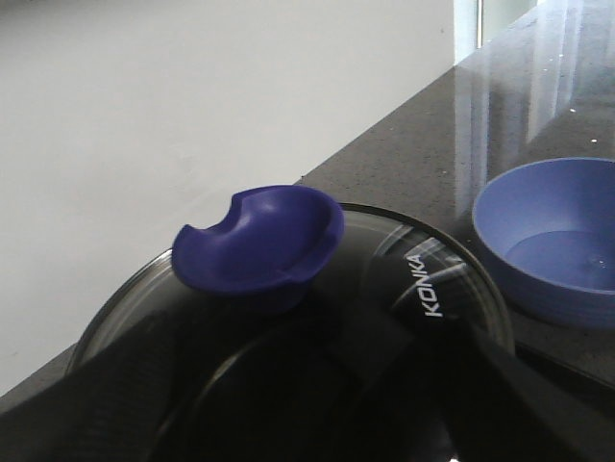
the light blue bowl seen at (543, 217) offset left or right of the gripper	19.5cm right
gripper advance needed to reach the light blue bowl	26.2cm
